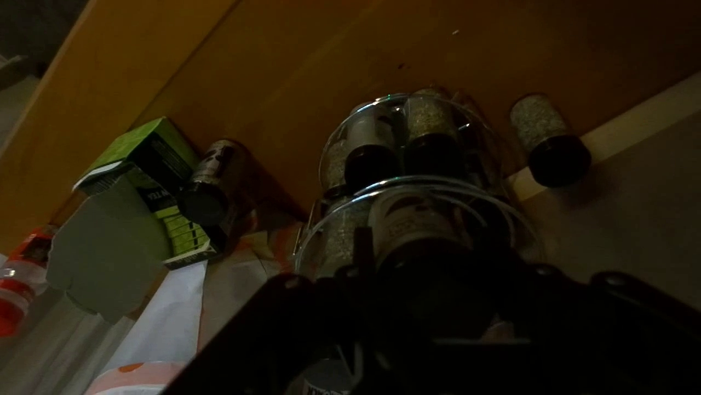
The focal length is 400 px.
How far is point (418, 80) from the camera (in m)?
0.377
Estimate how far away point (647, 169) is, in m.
0.337
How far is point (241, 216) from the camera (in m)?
0.465
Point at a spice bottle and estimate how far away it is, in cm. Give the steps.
Location: (558, 152)
Edge pixels: (528, 156), (566, 126)
Apparent size = √((566 - 528)² + (156 - 126)²) = 48 px
True size ≈ 3.7 cm
Depth = focal length × true size / apparent size = 400 × 3.7 / 48 = 30.8 cm
